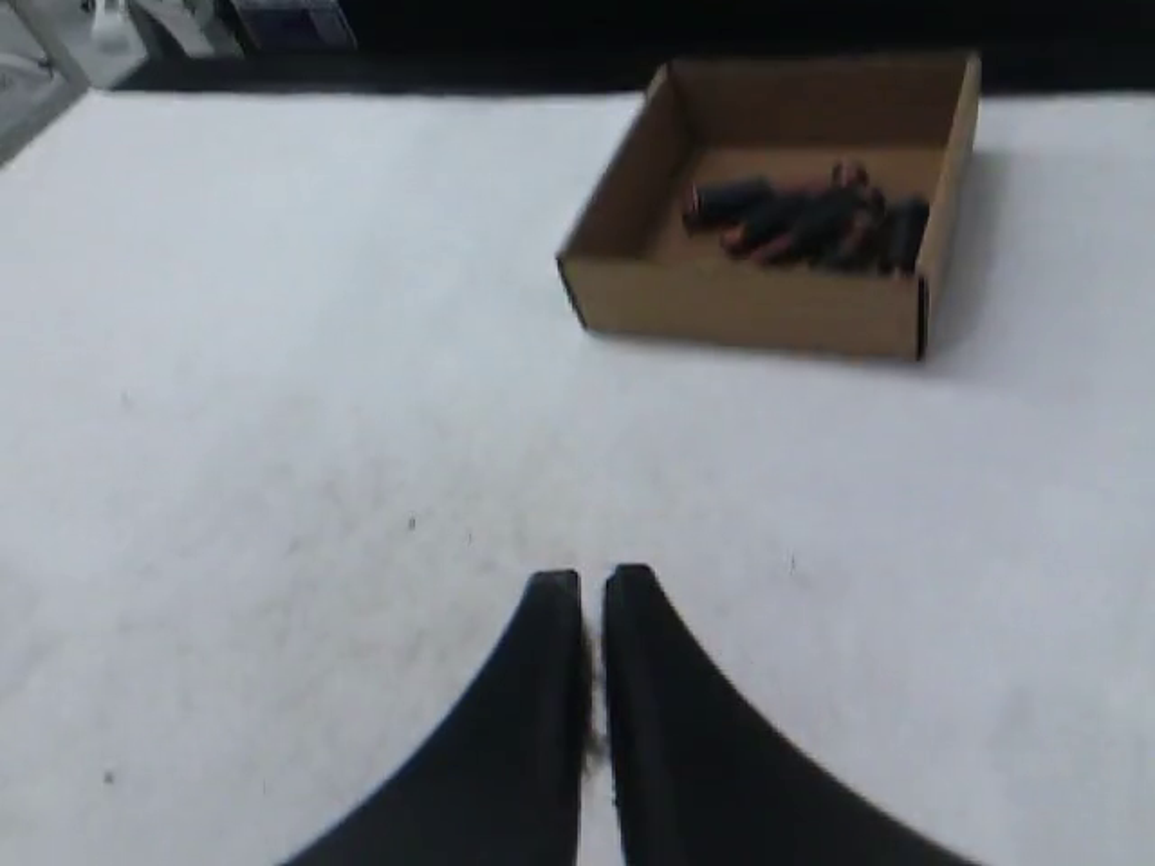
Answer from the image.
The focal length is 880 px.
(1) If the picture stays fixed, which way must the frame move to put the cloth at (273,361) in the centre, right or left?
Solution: Left.
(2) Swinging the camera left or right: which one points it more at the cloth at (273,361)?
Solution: Left.
